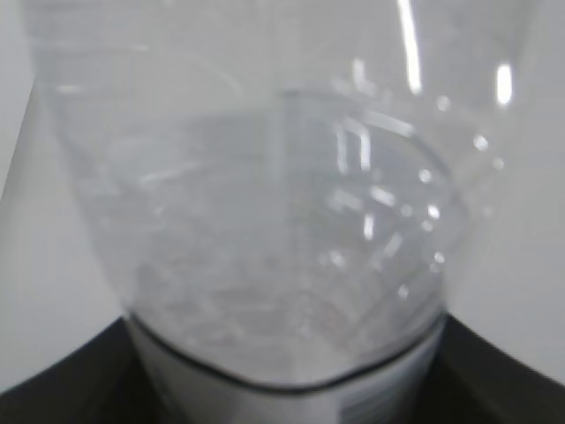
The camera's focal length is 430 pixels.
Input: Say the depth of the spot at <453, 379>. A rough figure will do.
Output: 7 cm
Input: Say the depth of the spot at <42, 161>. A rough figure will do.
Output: 51 cm
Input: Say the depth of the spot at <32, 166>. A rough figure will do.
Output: 50 cm
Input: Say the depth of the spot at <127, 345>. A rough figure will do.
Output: 8 cm
